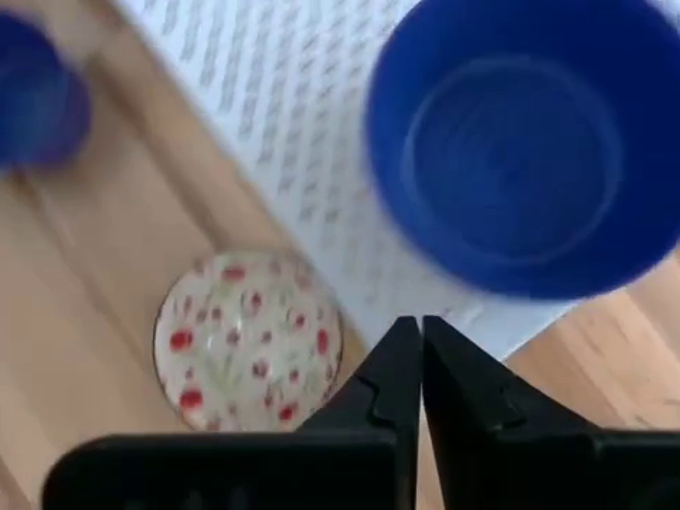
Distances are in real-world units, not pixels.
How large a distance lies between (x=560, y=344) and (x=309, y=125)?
236 mm

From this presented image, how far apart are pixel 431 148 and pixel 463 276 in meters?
0.068

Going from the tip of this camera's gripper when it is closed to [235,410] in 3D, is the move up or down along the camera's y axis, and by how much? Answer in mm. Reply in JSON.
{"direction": "down", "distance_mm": 95}

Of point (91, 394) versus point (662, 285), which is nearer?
point (662, 285)

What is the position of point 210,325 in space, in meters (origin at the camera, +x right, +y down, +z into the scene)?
(-0.096, 0.053, 0.352)

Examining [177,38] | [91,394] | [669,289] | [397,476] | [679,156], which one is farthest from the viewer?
[91,394]

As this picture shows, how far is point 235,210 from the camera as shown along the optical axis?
0.357m

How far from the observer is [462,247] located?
180 millimetres

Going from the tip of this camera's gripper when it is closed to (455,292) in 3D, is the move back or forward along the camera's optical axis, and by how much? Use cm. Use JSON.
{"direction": "forward", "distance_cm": 8.8}

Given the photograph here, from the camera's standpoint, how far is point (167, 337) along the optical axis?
1.165ft

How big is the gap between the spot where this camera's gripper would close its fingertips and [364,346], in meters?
0.233

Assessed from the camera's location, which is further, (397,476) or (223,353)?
(223,353)

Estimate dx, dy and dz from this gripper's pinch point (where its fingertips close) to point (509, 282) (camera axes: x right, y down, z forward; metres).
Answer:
(0.040, -0.009, 0.049)

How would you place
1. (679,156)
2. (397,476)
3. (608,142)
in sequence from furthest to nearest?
(608,142), (679,156), (397,476)

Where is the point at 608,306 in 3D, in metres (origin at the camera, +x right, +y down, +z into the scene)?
(0.193, 0.037, 0.313)

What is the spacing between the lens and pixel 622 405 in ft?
1.005

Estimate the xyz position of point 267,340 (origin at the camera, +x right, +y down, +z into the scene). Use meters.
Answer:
(-0.053, 0.064, 0.345)

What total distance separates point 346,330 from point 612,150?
216 millimetres

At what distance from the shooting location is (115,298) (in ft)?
1.196

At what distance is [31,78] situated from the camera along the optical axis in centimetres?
38.4

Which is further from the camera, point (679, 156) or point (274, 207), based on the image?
point (274, 207)

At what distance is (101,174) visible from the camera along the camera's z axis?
1.230 feet

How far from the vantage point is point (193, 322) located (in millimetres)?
354

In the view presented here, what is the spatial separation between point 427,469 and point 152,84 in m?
0.361

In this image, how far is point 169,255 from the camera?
0.362 meters

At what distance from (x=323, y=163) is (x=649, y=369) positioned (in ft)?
0.905

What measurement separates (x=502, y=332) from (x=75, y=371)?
12.78 inches
